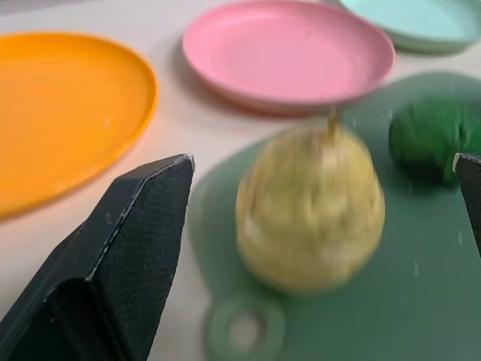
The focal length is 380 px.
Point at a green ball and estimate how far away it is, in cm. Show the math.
Pixel: (429, 130)
Opposite edges: (437, 100), (437, 181)
Size in the image = 181 - 100 = 81 px
Real size ≈ 5.1 cm
Depth = focal length × real size / size in the image = 380 × 5.1 / 81 = 23.9 cm
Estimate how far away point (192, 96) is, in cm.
31.1
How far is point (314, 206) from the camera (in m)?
0.150
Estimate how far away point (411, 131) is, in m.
0.230
